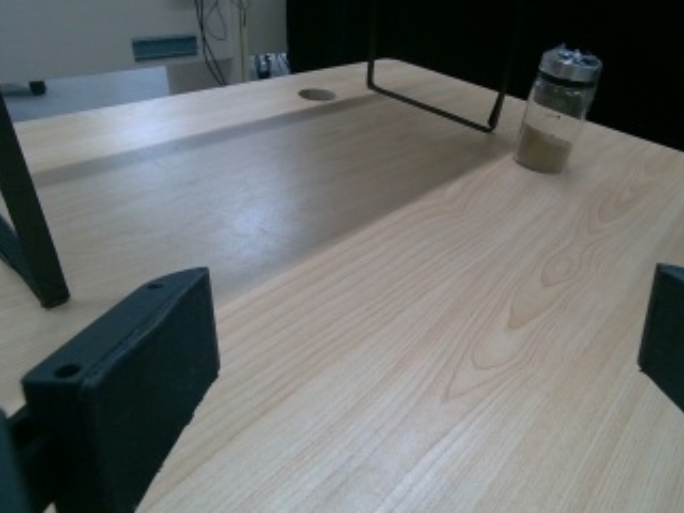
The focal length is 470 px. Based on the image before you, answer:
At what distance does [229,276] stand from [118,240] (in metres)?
0.10

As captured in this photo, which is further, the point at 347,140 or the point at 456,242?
the point at 347,140

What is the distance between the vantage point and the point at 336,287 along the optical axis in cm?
32.3

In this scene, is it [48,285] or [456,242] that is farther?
[456,242]

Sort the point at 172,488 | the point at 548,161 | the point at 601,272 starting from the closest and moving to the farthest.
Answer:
the point at 172,488, the point at 601,272, the point at 548,161

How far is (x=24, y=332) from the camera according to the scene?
0.910 feet

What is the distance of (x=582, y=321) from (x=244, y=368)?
0.735 feet

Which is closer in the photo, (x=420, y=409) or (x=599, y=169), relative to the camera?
(x=420, y=409)

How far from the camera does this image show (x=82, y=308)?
29.8cm

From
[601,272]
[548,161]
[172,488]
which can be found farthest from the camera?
[548,161]

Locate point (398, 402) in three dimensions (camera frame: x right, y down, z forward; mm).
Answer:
(30, 78, 246)

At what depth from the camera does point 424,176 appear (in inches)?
19.10

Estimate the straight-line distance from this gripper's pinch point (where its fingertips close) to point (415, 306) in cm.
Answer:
20.3

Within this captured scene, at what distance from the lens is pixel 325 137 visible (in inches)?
21.61

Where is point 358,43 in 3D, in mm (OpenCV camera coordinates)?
(53, -678, 1481)

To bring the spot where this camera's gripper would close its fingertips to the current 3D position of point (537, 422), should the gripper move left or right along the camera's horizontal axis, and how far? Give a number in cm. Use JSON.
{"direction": "right", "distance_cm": 8.5}

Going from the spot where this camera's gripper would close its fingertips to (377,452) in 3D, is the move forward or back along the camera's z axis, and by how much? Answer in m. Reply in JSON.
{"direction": "forward", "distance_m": 0.109}

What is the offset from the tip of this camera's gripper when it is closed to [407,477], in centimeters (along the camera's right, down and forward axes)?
(1.2, 9.5, 10.1)

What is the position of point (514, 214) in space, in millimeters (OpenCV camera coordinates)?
(163, -39, 429)

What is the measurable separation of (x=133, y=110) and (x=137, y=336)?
0.58m

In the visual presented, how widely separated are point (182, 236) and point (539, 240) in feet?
0.97

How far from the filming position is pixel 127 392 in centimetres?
6.7

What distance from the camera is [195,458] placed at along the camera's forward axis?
0.709 ft

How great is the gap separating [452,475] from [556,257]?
228mm

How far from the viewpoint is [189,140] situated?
20.37 inches

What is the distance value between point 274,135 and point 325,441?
39.9 cm

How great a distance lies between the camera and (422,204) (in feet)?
1.43
